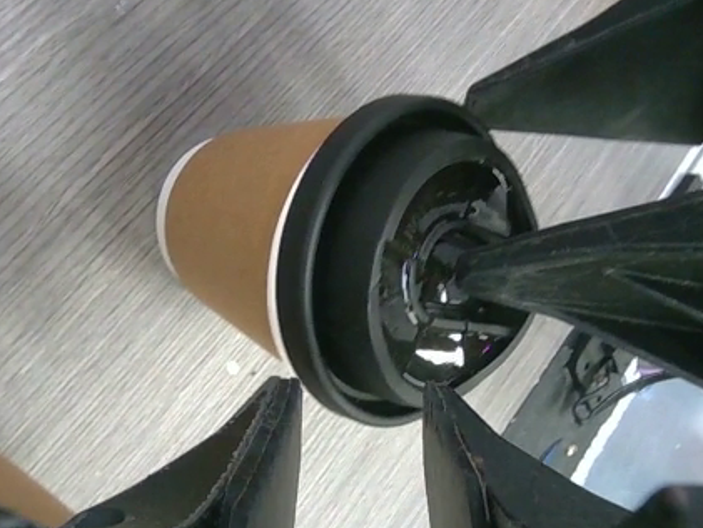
What depth would a depth sensor at the camera report for pixel <396, 386> in centimeters? Spell it out.
Answer:
Sixteen centimetres.
From where this photo was taken, how far away is pixel <221, 294> in centimeters? Spell it out.
Answer:
Eighteen centimetres.
How far off is pixel <74, 403> from whoever took this picture in centimeters? Spell it out.
Answer:
Twenty-two centimetres.
